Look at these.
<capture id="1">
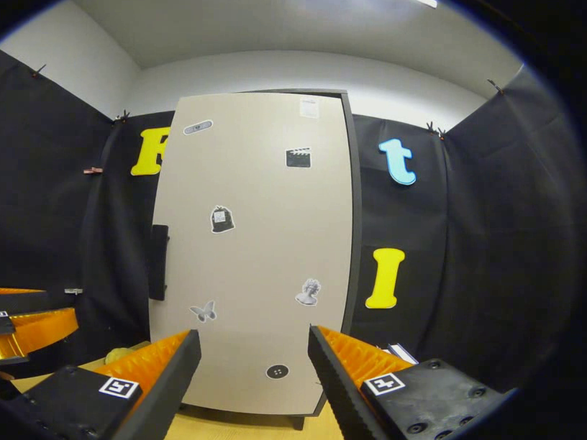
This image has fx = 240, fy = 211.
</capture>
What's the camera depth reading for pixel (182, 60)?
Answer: about 138.4 centimetres
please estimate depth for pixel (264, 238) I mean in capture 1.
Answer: about 39.1 centimetres
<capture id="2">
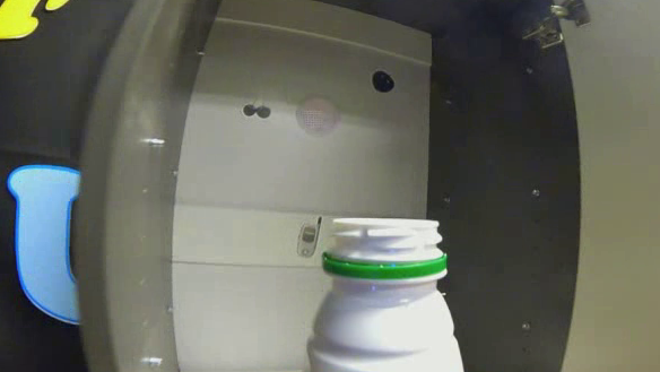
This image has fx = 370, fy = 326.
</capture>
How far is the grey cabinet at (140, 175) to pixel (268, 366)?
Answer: about 37.0 centimetres
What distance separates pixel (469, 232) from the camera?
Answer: about 43.5 centimetres
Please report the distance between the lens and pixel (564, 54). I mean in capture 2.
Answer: about 30.2 centimetres
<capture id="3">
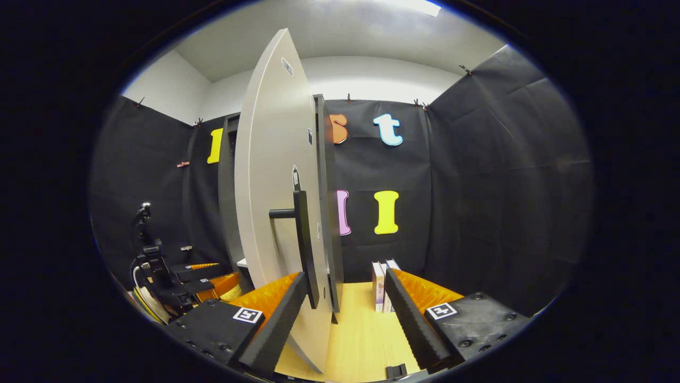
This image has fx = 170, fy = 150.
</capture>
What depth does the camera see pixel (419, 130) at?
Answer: about 110.9 centimetres
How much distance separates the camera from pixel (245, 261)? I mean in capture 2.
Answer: about 43.7 centimetres
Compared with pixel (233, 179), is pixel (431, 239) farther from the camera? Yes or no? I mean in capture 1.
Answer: yes
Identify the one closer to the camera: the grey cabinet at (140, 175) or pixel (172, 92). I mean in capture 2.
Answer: the grey cabinet at (140, 175)
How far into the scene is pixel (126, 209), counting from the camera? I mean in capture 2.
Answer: about 16.2 centimetres
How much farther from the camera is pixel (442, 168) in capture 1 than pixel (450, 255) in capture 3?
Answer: 24.3 centimetres
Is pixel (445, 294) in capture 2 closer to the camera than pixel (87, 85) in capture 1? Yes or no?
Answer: yes
